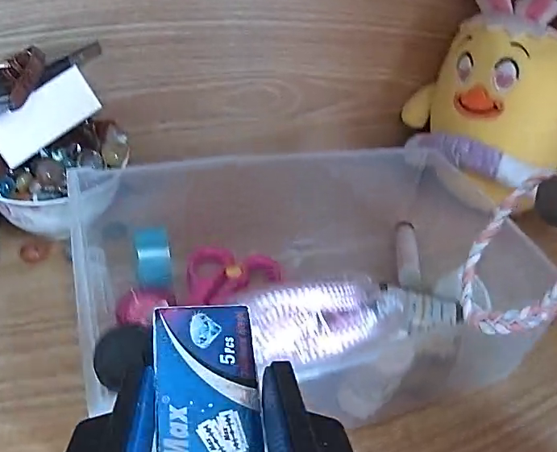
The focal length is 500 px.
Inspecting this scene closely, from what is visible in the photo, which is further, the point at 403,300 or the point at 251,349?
the point at 403,300

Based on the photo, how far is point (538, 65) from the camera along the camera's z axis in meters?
0.354

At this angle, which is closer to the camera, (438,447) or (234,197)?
(438,447)

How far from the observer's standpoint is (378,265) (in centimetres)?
35.6

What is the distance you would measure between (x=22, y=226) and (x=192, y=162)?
0.416 feet

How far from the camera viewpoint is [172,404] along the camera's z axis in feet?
0.380

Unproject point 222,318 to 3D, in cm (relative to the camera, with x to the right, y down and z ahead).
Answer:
(-1.5, 2.5, 13.3)

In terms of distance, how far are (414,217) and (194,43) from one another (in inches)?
8.71

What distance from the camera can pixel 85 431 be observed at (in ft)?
0.287

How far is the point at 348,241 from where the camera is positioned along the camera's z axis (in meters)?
0.370

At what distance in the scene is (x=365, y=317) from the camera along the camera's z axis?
0.183 metres

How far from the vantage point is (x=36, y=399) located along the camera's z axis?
0.747ft

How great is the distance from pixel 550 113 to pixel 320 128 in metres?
0.215

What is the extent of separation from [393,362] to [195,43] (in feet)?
0.943

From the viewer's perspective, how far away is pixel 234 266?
1.036ft

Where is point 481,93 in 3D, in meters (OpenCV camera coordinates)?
(0.173, -0.112, 0.384)

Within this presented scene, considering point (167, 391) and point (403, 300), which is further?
point (403, 300)

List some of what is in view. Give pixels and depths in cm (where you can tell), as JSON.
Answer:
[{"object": "clear plastic bin", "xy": [501, 370]}, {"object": "small blue box", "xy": [207, 396], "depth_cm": 11.9}, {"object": "table", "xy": [18, 426], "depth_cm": 21.2}, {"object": "braided ring", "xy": [525, 265]}]
